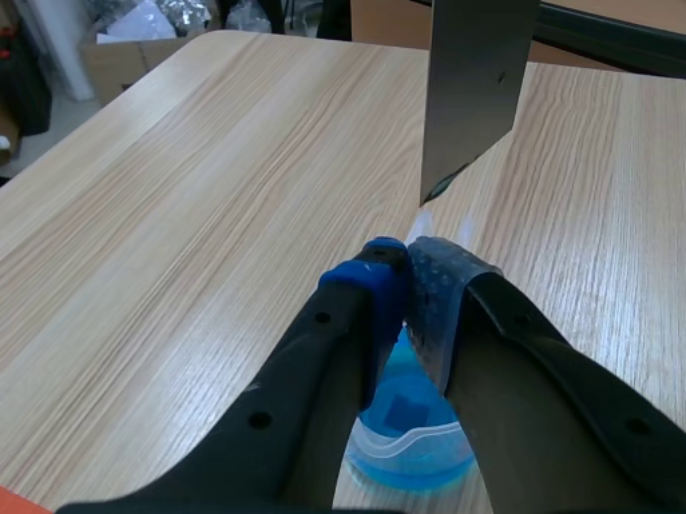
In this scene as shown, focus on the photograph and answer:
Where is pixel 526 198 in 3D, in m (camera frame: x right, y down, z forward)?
(0.139, -0.044, 0.395)

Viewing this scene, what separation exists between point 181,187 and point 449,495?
317 millimetres

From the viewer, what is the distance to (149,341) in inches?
12.94

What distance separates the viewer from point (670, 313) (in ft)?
1.019

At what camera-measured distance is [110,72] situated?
2.050m

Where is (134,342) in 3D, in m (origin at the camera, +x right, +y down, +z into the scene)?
(-0.130, 0.054, 0.329)

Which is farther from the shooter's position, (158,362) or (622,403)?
(158,362)

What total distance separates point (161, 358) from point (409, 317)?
0.784ft

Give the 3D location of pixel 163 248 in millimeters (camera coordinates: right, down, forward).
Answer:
(-131, -6, 388)

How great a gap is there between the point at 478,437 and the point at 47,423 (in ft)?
0.921

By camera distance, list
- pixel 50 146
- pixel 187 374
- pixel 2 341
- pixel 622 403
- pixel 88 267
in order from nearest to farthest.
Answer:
1. pixel 622 403
2. pixel 187 374
3. pixel 2 341
4. pixel 88 267
5. pixel 50 146

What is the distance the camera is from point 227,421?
0.219ft

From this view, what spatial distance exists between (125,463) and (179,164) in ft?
0.881

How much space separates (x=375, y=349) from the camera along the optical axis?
106 mm

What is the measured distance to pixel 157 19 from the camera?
81.32 inches

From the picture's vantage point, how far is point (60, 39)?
6.811ft

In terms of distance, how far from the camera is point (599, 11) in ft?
1.906

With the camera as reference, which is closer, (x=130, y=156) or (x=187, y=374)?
(x=187, y=374)

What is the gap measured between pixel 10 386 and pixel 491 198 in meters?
0.345

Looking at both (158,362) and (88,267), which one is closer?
(158,362)

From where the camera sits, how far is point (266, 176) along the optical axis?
0.440 metres

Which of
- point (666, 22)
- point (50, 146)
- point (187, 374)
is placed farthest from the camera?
point (50, 146)

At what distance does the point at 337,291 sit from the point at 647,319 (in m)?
0.282
